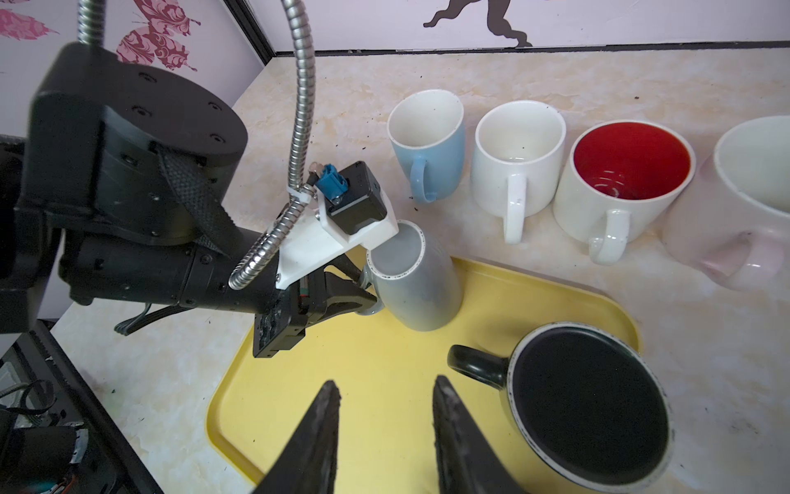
Operator: Sideways bump of the black handle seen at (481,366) with the gripper: trailing edge is left or right, camera view?
Robot: Left.
Operator: If the gripper traveled in a straight line from the camera to each object, which trip would be longer, the blue mug seen at (426,119) or the black handle?
Robot: The blue mug.
Operator: Would the black handle need a longer hook than the white mug seen at (519,134) to pull it in to the camera?
Robot: No.
